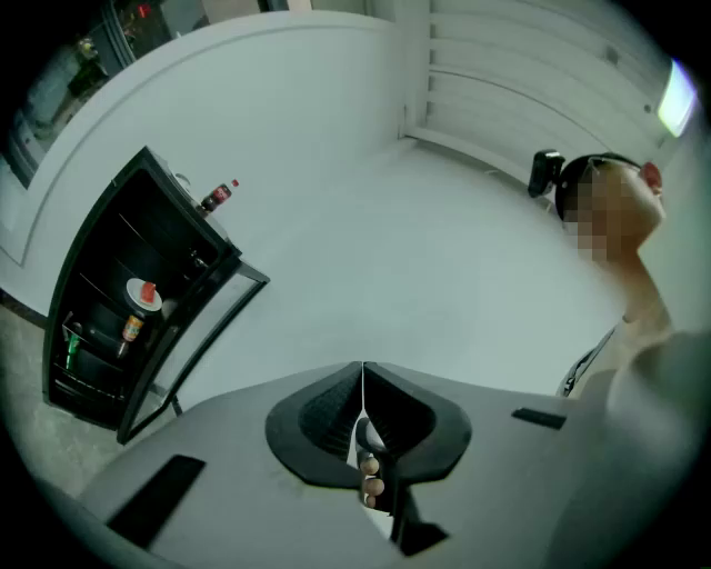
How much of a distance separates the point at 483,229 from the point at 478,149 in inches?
34.83

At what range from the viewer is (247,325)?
2.278 feet

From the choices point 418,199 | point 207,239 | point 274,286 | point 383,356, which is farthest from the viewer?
point 418,199

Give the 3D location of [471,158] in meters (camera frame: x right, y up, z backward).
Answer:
(1.052, 1.161, -1.169)

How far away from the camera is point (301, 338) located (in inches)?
26.07

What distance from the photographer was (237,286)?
0.68m

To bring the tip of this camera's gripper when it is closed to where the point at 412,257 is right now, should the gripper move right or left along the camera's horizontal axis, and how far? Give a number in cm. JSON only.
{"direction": "right", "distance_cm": 26.0}

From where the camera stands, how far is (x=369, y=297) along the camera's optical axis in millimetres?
727

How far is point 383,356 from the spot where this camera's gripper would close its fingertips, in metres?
0.56

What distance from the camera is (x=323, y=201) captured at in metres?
1.01

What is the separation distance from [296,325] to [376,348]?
0.35 m

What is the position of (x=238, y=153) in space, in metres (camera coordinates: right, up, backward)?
(-0.546, 0.588, -0.552)

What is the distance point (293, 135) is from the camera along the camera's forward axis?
2.249 ft

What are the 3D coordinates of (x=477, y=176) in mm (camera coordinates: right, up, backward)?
(1005, 907, -1103)

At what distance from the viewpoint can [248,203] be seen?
737 millimetres

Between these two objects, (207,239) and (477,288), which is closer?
(207,239)

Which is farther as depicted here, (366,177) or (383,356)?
(366,177)

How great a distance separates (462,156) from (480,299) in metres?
1.44

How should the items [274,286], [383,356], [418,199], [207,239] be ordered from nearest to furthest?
[207,239] → [383,356] → [274,286] → [418,199]

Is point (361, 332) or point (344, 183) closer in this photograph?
point (361, 332)

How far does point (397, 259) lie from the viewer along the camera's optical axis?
0.80m

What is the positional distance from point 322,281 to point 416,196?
81.8cm

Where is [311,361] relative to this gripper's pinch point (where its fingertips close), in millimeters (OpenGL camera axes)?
(-194, -261, -508)

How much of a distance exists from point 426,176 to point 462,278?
34.33 inches

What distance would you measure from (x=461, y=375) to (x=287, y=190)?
4.151ft

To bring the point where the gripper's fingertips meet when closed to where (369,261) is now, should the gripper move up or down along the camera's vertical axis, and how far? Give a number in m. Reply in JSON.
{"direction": "up", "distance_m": 0.156}

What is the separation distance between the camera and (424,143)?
1.33 meters
